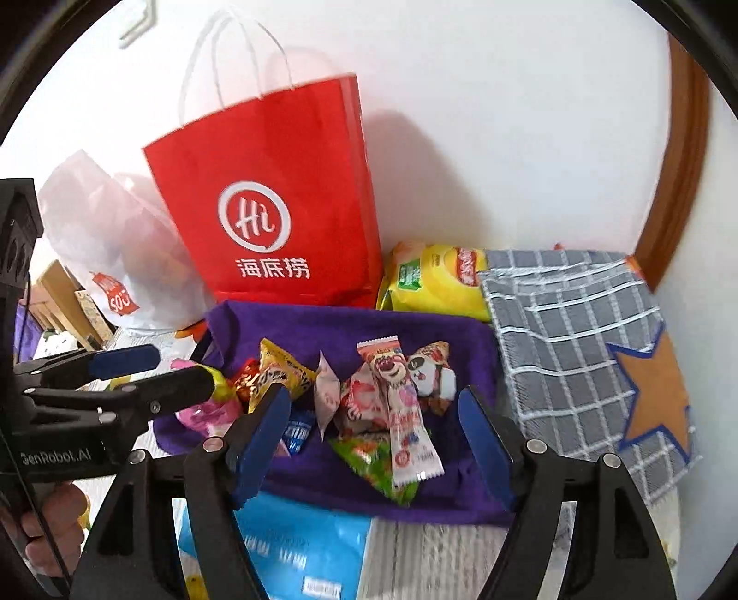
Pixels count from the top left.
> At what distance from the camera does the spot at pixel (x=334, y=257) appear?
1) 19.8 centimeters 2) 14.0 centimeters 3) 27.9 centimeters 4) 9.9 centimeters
3
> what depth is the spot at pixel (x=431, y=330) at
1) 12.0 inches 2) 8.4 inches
1
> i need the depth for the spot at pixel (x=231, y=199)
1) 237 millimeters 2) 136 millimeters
1
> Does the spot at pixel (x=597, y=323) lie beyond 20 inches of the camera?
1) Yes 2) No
2
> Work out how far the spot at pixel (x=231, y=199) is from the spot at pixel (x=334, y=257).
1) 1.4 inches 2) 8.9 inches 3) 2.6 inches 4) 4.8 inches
4
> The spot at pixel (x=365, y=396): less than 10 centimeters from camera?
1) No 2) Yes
1
